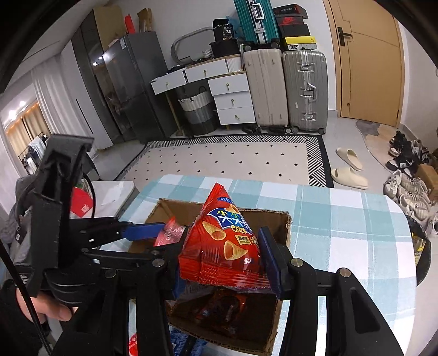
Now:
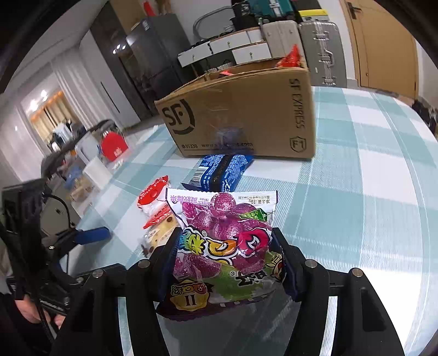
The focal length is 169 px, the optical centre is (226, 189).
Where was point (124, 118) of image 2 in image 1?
[97, 139]
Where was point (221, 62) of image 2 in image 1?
[196, 89]
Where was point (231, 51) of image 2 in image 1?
[207, 80]
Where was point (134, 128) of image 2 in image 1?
[106, 150]
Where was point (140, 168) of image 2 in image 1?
hidden
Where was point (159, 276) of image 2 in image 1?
on the gripper
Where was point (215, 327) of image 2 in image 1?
out of view
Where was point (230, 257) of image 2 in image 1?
out of view
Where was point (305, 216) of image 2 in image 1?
out of view
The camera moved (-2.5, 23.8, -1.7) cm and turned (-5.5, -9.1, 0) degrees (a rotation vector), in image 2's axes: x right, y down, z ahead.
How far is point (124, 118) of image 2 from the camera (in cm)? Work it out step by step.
Same point in image 1: (97, 139)
Lens distortion: too large to triangulate
Depth by eye ≈ 284.2 cm
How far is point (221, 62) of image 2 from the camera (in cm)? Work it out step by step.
Same point in image 1: (196, 89)
Lens distortion: too large to triangulate
Depth by eye ≈ 148.0 cm
